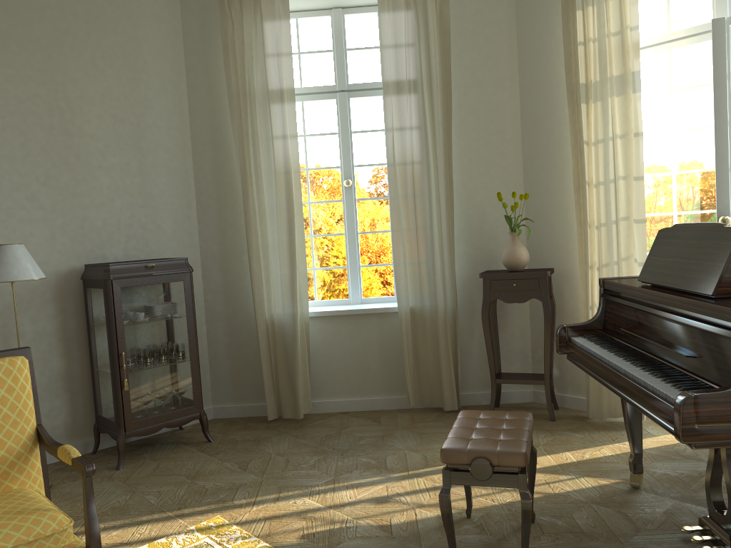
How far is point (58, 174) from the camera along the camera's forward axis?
451cm

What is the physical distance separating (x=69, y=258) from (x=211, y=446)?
170cm

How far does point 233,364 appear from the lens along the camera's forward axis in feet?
17.4

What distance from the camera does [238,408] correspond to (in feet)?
17.5

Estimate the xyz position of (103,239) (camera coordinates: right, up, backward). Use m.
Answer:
(-1.96, 0.26, -4.72)

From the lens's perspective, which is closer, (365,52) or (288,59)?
(288,59)

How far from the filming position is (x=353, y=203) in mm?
5473

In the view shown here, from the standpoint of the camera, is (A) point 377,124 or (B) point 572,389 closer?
(B) point 572,389

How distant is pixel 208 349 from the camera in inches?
209

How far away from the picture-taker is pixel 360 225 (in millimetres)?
5515

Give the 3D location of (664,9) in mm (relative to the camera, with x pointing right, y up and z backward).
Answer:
(2134, 1889, -4521)

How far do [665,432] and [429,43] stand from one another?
3297 mm

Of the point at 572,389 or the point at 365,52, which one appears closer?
the point at 572,389

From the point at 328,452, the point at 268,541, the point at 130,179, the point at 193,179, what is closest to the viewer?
the point at 268,541

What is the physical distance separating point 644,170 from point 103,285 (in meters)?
3.96

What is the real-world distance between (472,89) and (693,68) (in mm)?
1576

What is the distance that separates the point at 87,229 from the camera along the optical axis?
4.64 metres

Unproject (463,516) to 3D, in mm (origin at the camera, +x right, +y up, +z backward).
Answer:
(503, -1247, -3247)

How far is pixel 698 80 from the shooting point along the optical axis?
4.40 meters

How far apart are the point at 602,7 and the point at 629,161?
1073 millimetres

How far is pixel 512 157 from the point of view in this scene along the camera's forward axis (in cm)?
512

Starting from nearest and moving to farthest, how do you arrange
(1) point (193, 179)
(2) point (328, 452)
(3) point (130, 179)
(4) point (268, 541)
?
(4) point (268, 541) < (2) point (328, 452) < (3) point (130, 179) < (1) point (193, 179)

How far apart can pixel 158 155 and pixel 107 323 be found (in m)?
1.49
